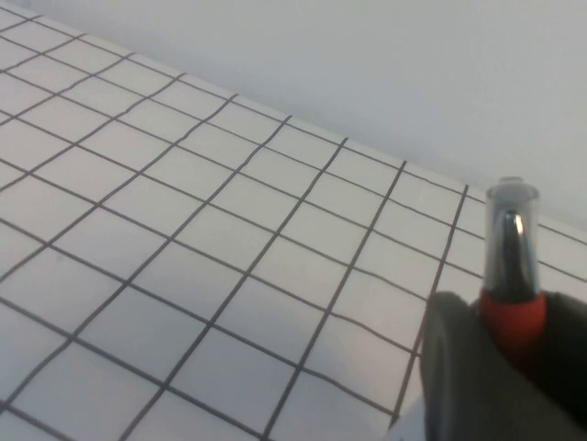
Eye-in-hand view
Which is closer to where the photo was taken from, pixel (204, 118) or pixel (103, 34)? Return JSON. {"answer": "pixel (204, 118)"}
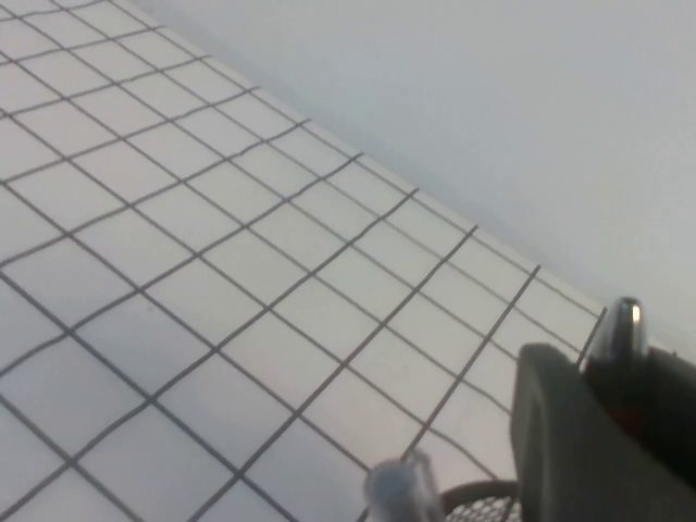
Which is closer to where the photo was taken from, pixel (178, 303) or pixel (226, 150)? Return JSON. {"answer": "pixel (178, 303)"}
